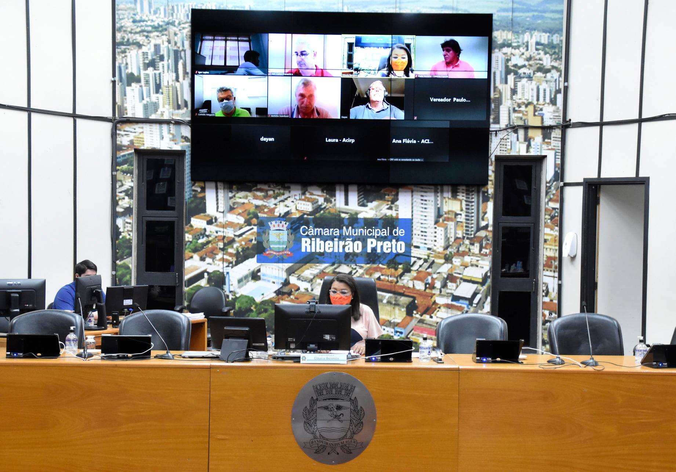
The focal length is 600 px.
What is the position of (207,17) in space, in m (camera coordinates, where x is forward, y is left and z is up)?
(6.78, 1.48, 2.48)

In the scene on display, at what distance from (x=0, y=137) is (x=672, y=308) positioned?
265 inches

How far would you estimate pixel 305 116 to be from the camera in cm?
681

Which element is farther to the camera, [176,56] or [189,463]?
[176,56]

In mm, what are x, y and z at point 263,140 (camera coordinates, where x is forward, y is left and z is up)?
(6805, 854, 1091)

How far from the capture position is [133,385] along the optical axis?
10.3ft

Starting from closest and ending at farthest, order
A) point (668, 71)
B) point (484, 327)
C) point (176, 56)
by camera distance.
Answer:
1. point (484, 327)
2. point (668, 71)
3. point (176, 56)

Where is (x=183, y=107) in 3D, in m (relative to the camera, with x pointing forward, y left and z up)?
(6.93, 1.80, 1.49)

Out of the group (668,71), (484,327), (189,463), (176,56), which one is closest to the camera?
(189,463)

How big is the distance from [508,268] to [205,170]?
3736mm

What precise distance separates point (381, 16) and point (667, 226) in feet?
12.3

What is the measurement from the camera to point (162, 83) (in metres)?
6.91

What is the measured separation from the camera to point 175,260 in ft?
23.1

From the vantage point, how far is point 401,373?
3137mm

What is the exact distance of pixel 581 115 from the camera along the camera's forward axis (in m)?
6.71

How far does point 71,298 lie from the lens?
5.48 metres

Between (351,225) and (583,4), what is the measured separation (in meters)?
3.62

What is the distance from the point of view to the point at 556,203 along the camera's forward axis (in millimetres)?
6949

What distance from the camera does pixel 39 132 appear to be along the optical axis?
6.22 metres

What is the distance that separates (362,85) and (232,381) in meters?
4.49

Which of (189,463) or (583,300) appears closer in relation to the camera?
(189,463)

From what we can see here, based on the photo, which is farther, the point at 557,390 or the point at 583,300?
the point at 583,300

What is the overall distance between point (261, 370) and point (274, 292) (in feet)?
12.6
